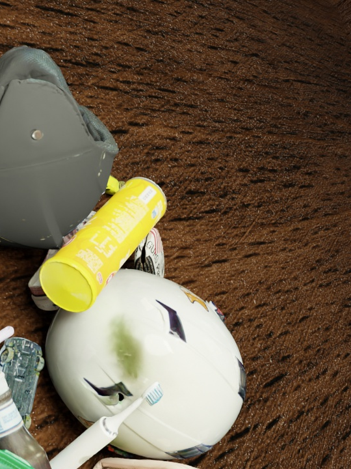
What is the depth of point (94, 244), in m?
0.698
